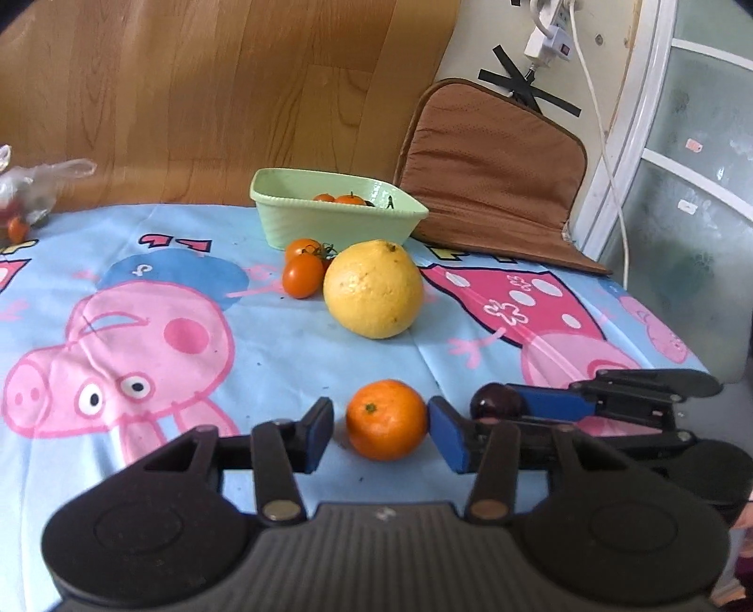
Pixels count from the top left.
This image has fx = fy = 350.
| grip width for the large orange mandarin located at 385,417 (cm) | 3.5 |
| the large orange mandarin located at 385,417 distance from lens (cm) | 14.2 |
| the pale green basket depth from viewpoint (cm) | 29.2 |
